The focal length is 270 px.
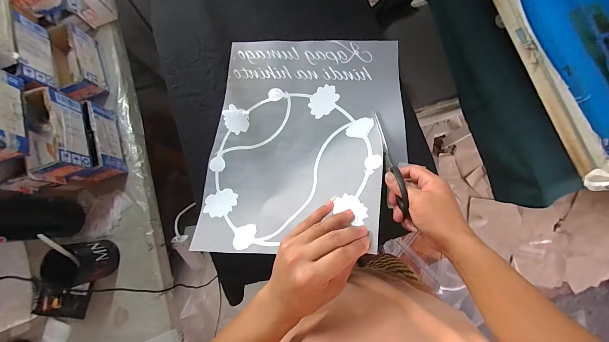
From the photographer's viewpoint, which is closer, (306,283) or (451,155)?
(306,283)

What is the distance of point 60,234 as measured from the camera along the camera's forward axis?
2.224 feet

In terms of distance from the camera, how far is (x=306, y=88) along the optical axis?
47.3 centimetres

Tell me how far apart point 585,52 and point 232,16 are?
1.745ft

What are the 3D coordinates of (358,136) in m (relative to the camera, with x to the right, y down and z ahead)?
(0.088, -0.057, 0.436)

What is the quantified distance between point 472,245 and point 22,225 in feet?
2.706

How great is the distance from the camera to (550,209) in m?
1.225

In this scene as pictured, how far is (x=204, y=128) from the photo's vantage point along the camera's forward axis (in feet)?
1.556

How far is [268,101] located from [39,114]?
454mm

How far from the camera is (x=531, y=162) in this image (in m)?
0.441

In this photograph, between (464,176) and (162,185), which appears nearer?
(162,185)

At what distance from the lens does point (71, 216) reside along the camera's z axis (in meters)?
0.699

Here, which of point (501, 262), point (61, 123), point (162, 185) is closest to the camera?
point (501, 262)

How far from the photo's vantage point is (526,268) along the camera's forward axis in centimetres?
124.1

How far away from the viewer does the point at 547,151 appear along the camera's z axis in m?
0.433

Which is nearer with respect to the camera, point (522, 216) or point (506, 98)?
point (506, 98)

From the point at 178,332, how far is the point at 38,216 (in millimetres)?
409

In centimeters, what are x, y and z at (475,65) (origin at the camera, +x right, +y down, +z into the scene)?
(31.6, -19.6, 49.2)

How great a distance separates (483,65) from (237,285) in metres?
0.598

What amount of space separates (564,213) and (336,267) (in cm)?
149.1

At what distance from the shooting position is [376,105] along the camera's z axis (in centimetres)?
45.3

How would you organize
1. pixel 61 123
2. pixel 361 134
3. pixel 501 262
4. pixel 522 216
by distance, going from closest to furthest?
pixel 501 262, pixel 361 134, pixel 61 123, pixel 522 216

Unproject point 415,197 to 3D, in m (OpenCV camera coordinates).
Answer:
(0.139, 0.033, 0.336)
